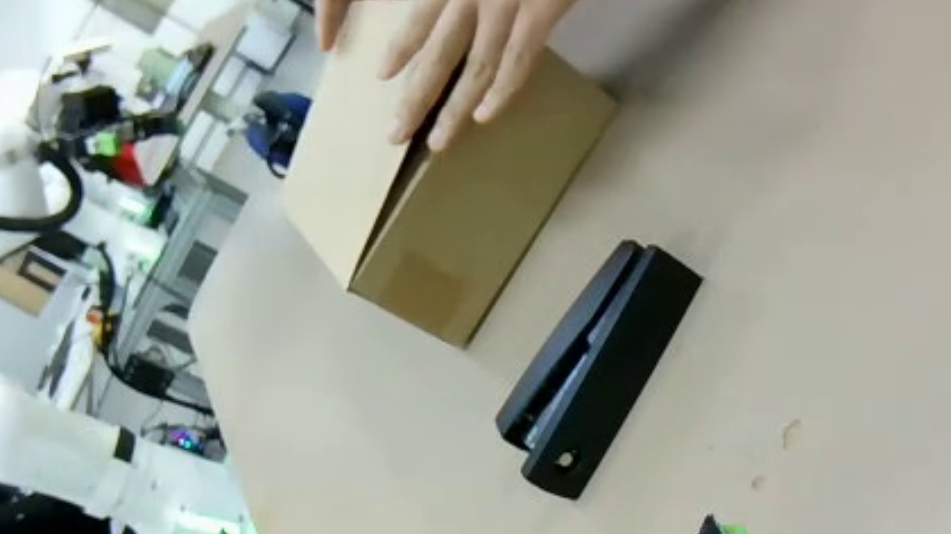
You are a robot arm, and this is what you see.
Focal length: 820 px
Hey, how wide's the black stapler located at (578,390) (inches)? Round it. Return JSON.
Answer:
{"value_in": 2}
